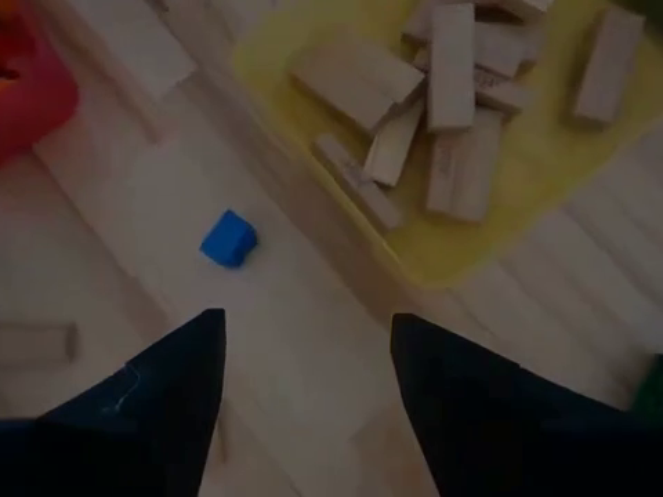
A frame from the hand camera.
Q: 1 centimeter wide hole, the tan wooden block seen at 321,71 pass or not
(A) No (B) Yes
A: (A)
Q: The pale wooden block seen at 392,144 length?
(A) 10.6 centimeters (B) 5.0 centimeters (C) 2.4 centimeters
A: (B)
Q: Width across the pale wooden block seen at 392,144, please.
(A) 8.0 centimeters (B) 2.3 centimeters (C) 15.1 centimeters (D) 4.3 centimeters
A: (B)
